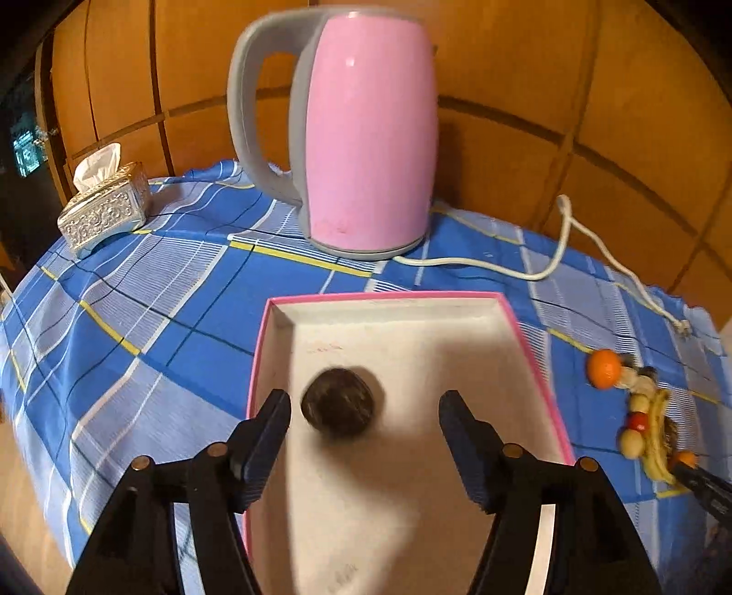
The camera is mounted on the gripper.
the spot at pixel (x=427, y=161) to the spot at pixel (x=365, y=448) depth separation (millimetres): 65
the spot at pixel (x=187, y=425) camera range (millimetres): 158
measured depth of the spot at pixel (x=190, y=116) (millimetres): 372
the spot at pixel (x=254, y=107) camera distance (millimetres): 161
